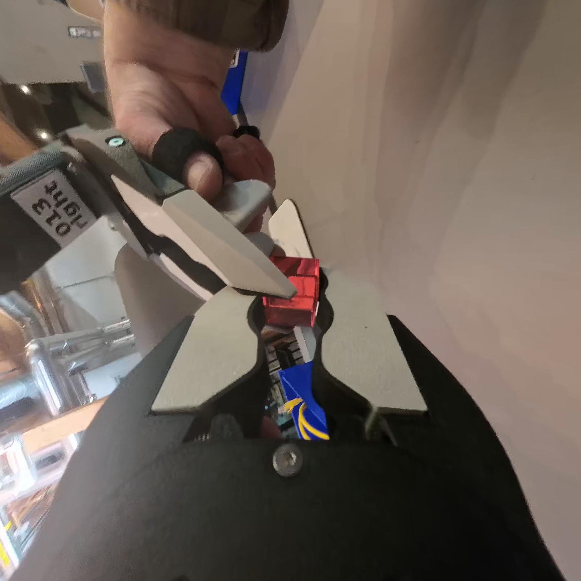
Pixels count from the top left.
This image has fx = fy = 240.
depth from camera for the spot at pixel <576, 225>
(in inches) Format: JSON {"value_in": 5.4}
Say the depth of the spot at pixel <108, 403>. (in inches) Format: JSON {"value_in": 2.5}
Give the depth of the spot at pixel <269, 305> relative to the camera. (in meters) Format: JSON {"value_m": 0.111}
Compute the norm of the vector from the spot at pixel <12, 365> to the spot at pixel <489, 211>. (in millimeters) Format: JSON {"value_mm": 4499}
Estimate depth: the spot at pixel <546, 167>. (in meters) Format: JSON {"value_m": 0.140}
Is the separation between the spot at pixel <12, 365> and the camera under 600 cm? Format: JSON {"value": true}
